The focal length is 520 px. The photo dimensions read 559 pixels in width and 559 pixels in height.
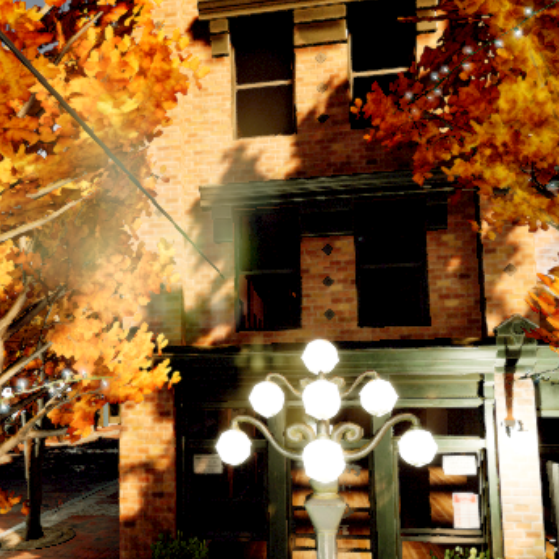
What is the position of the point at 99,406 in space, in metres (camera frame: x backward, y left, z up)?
(-4.69, 1.72, -1.21)

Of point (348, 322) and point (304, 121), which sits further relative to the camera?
point (304, 121)

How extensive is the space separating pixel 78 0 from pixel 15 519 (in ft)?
43.2

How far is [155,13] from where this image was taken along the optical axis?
338 inches

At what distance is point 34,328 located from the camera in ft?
19.7

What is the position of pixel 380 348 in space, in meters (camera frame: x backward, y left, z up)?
(-7.13, -1.36, -0.97)

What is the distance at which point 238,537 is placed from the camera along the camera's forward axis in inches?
284

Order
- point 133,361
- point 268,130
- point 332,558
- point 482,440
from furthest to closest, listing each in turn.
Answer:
point 268,130
point 482,440
point 133,361
point 332,558

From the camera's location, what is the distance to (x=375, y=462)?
23.4ft

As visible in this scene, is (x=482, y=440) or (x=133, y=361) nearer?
(x=133, y=361)

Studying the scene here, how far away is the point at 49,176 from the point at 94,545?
31.9 ft

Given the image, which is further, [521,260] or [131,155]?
[521,260]

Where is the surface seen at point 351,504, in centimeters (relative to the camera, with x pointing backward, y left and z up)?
(-1385, -196, -627)

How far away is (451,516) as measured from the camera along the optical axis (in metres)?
12.7

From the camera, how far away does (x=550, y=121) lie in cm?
401

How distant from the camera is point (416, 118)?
546 centimetres

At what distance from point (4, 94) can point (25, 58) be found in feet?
1.57

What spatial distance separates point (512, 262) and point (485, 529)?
3.66 m

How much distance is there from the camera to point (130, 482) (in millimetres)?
7219

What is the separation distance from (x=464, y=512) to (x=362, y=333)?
2853mm

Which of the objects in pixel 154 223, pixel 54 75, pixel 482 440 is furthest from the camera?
pixel 154 223

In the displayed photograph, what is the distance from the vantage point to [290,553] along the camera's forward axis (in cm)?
703

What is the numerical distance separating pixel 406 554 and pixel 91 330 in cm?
847
